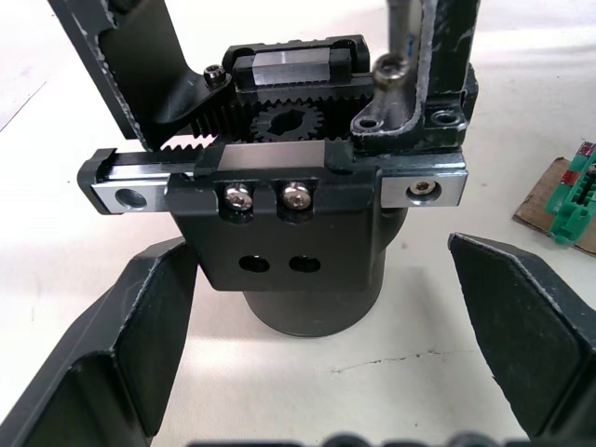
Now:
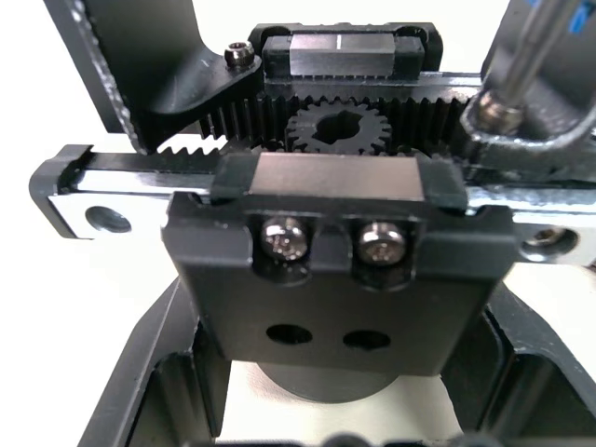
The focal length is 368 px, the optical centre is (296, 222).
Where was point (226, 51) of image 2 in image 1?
[205, 73]
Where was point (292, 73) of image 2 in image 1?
[257, 83]
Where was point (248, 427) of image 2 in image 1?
[246, 361]
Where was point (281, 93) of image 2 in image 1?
[248, 100]
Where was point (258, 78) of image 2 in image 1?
[231, 90]
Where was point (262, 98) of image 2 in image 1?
[234, 104]
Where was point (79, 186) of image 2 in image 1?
[110, 177]
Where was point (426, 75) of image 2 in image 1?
[357, 77]
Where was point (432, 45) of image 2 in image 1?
[360, 53]
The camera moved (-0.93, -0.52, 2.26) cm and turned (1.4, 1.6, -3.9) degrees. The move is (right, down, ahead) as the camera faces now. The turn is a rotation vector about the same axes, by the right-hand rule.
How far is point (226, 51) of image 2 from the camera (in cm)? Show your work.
Same point in image 1: (205, 73)
Lens distortion: small
With the camera's turn undone = (205, 73) rotated by (-1.4, -1.6, 3.9) degrees = (205, 76)
Shift in y = 76 - 51 = 25 px
Pixels from centre = 76 - 222 = -146 px
Depth = (focal length × move down - pixels from centre × move ahead) / shift = (368 × (-0.52) - (-146) × 2.26) / 25 = (-191.36 - (-329.96)) / 25 = 138.6 / 25 = 5.5 cm
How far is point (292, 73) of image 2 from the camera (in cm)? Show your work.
Same point in image 1: (257, 83)
Lens distortion: small
With the camera's turn undone = (257, 83) rotated by (-1.4, -1.6, 3.9) degrees = (256, 90)
Shift in x = 256 - 292 = -36 px
Pixels from centre = 256 - 296 = -40 px
Depth = (focal length × move right - pixels from centre × move ahead) / shift = (368 × (-0.93) - (-40) × 2.26) / (-36) = (-342.24 - (-90.4)) / (-36) = -251.84 / (-36) = 7.0 cm
